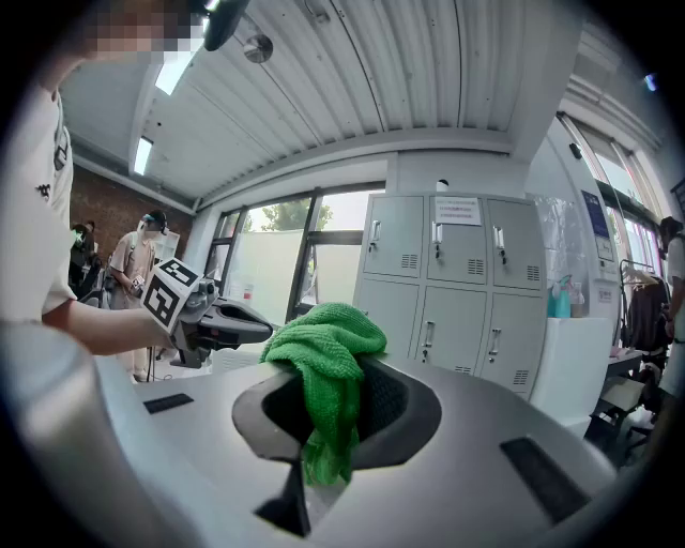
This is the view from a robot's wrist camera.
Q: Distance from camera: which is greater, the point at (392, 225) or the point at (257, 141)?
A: The point at (257, 141) is more distant.
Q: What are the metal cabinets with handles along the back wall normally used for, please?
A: Storing personal belongings
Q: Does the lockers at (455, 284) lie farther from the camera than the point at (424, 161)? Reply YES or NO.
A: NO
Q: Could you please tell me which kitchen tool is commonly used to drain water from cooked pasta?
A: A colander
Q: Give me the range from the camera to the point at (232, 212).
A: 2.92 metres from the camera.
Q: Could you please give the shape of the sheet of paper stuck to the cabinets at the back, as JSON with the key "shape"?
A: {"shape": "rectangle"}
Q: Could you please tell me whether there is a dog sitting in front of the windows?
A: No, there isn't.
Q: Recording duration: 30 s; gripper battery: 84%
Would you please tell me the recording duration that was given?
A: The recording duration is 30 s.
